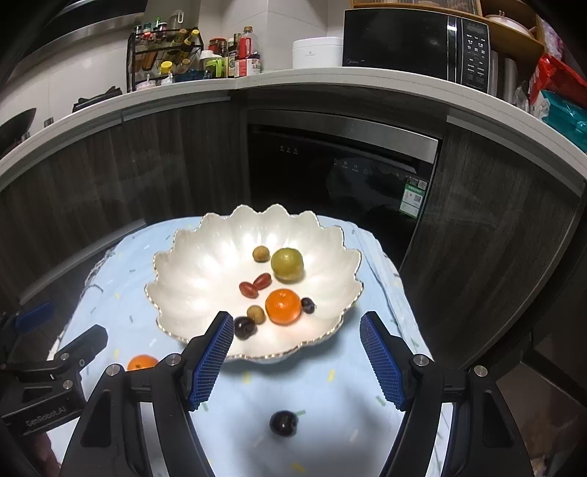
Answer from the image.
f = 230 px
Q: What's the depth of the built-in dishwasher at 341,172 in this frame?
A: 51.2 centimetres
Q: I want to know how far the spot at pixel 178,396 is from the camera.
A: 5.5 centimetres
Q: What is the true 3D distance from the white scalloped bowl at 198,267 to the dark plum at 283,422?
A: 26.1 centimetres
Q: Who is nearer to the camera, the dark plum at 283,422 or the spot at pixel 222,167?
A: The dark plum at 283,422
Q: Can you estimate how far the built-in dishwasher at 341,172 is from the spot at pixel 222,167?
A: 43.7 centimetres
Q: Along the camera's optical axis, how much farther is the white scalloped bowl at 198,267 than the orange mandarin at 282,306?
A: 7.4 centimetres
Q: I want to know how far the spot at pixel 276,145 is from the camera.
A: 61.6 centimetres
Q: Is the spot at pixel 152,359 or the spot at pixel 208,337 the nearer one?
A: The spot at pixel 208,337
